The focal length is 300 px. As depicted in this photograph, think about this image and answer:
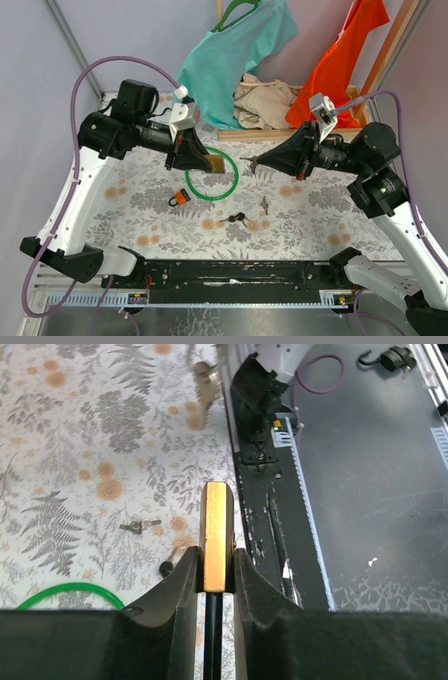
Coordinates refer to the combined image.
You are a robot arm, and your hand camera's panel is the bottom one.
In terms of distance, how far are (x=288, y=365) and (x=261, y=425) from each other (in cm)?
14.0

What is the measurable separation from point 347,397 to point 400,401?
132mm

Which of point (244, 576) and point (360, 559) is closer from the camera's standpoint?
point (244, 576)

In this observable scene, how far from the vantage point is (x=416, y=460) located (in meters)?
0.65

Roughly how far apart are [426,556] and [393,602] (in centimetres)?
11.9

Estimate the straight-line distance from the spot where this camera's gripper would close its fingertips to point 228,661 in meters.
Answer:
0.38

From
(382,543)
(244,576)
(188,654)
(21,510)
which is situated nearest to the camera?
(188,654)

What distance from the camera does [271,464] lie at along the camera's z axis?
1.965 feet

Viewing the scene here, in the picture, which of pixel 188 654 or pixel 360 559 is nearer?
pixel 188 654

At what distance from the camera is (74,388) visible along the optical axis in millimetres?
612

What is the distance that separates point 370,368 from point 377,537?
43.9cm

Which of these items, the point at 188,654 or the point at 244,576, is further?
the point at 244,576

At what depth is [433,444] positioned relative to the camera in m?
0.68

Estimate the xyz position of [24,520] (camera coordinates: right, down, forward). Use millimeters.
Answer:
(-338, 14, 504)

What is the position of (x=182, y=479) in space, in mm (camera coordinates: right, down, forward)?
(-77, -61, 568)

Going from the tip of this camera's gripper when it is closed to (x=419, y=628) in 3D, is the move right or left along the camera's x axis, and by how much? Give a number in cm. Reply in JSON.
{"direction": "right", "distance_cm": 2.5}

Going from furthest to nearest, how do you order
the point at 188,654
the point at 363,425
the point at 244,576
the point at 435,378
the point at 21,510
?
1. the point at 435,378
2. the point at 363,425
3. the point at 21,510
4. the point at 244,576
5. the point at 188,654

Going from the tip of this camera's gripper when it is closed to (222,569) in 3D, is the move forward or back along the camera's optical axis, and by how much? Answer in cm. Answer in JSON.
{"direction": "back", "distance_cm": 3.4}

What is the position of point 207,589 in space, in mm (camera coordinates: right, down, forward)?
(-6, 29, 112)

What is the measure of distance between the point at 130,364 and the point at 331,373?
0.46m

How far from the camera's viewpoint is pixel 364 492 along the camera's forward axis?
60.5 cm

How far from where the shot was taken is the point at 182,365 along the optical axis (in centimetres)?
67.0

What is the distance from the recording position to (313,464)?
0.61 m

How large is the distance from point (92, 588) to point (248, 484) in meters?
0.33

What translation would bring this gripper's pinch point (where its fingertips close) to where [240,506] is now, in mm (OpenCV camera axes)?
(34, -31, 416)

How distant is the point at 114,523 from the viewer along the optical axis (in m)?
0.52

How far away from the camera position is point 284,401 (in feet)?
2.19
